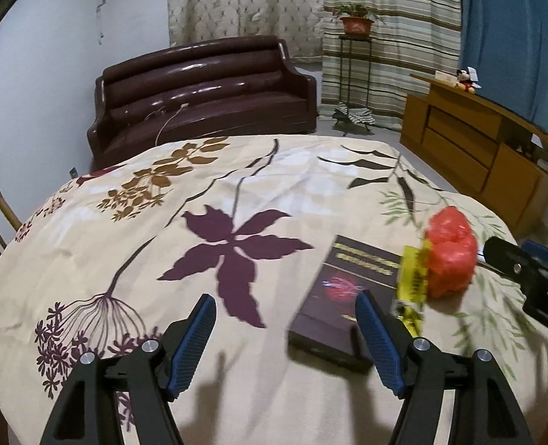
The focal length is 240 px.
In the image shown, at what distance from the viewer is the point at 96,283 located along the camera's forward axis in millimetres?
174

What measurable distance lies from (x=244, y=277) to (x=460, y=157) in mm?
1693

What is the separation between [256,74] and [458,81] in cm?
180.5

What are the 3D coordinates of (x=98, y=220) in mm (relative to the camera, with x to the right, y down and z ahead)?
(-229, -6, 250)

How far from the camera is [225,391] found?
0.113 m

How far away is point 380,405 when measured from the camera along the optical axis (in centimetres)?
9.9

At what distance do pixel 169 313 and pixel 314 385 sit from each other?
112 mm

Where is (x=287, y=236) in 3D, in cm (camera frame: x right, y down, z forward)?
(1.2, 1.2, 20.8)

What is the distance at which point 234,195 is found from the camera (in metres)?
0.260

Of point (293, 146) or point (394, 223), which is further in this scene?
point (293, 146)

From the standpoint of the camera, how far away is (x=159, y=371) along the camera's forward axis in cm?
6.1

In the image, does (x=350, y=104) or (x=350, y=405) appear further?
(x=350, y=104)

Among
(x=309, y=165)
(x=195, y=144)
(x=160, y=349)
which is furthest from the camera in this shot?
(x=195, y=144)

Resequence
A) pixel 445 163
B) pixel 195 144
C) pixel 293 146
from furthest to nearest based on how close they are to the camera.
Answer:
pixel 445 163 → pixel 195 144 → pixel 293 146

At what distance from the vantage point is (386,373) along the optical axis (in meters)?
0.063

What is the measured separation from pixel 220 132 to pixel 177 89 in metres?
0.744

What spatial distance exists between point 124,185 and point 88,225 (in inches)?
3.49

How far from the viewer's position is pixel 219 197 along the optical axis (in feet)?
0.855

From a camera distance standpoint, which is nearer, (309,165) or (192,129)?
(309,165)

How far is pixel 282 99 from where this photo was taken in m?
1.842

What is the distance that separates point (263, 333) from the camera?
0.470 feet

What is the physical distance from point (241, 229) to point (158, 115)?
2.018 m

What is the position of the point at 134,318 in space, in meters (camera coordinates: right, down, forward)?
(-0.109, 0.072, 0.150)
